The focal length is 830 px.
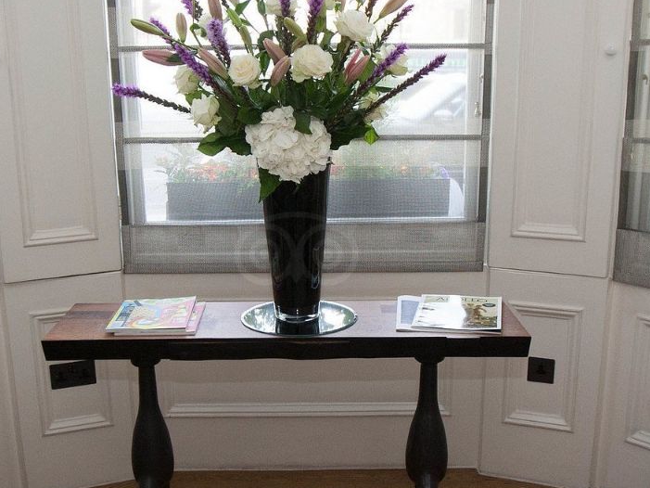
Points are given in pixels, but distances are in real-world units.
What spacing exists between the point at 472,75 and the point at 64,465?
185cm

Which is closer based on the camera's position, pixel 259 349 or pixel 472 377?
pixel 259 349

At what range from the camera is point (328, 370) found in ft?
9.28

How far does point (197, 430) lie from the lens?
113 inches

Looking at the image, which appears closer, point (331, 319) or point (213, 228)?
point (331, 319)

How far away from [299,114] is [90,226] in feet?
3.31

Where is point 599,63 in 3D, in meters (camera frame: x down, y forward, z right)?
(-0.53, 2.48, 0.80)

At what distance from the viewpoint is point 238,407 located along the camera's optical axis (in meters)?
2.85

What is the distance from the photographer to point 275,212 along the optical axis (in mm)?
2086

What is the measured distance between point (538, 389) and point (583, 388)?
0.15 metres

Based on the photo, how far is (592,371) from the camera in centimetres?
267

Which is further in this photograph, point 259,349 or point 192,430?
point 192,430

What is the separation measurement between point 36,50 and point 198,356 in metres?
1.09

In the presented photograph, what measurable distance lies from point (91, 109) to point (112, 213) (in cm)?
34

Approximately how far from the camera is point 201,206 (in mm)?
2691

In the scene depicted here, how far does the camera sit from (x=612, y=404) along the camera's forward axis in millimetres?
2680

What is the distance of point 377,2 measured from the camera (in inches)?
87.8

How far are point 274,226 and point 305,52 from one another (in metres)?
0.47

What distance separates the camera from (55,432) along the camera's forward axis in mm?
2709

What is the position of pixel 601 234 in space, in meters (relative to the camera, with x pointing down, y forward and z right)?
(-0.03, 2.57, 0.84)

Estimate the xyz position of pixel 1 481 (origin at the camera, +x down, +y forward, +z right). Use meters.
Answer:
(0.78, 2.67, -1.06)
